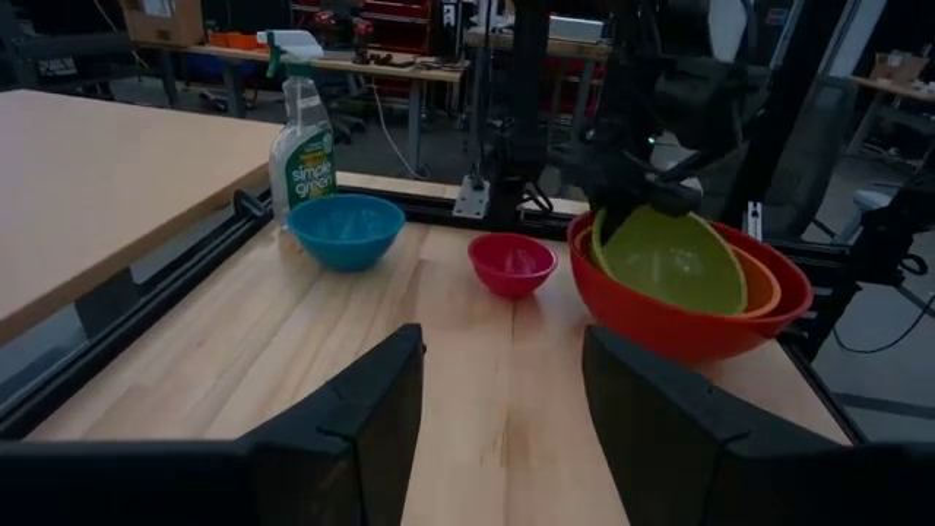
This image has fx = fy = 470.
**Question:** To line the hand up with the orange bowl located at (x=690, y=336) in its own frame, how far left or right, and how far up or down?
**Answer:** In gripper coordinates, pointing the fingers straight at the orange bowl located at (x=690, y=336) calls for a shift of 200 mm right and 163 mm down.

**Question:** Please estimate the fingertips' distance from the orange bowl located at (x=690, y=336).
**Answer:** Around 401 mm to the orange bowl located at (x=690, y=336).

